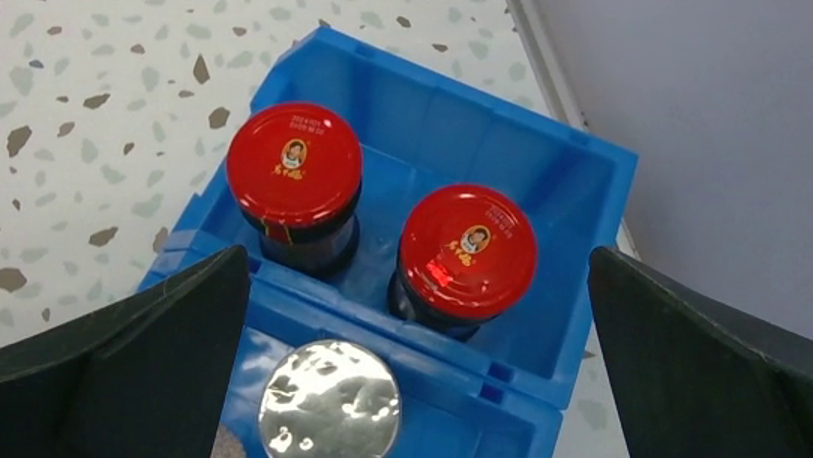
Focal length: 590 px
| the silver-capped jar left-right relation to gripper | left |
| viewer distance to the red cap near 468,250 | 27.9 centimetres |
| the red cap near 468,250 left or right of hand | right |
